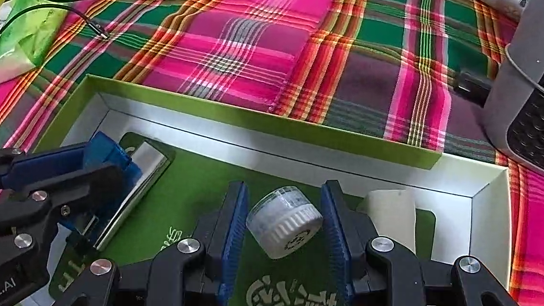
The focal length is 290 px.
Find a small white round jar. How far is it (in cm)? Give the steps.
Position in the image: (284, 221)
Edges: (256, 241), (310, 201)
Size in pixels = √((310 − 256)² + (241 − 201)²) = 67 px
True size ≈ 2.6 cm
Depth = focal length × true size / size in pixels = 290 × 2.6 / 67 = 11.3 cm
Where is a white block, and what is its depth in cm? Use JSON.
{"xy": [390, 210], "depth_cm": 10.2}
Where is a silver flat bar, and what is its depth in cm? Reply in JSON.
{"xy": [141, 177], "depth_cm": 14.0}
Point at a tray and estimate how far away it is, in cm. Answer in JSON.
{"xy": [263, 124], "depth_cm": 13.6}
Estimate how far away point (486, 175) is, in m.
0.11
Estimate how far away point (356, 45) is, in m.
0.20
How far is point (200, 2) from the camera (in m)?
0.25
